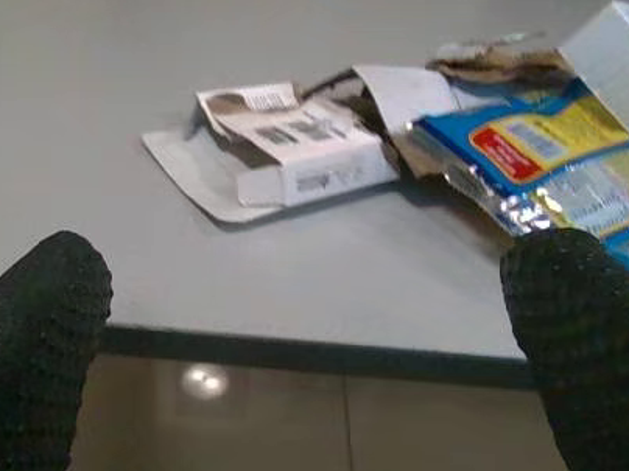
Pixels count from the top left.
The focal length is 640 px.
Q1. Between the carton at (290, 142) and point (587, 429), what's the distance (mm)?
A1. 233mm

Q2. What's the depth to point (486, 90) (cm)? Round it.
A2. 38cm

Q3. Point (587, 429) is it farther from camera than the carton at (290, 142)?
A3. no

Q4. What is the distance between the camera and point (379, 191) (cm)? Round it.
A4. 32cm

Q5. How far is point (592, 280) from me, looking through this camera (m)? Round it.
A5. 0.08m

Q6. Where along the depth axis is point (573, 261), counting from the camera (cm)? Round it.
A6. 9cm

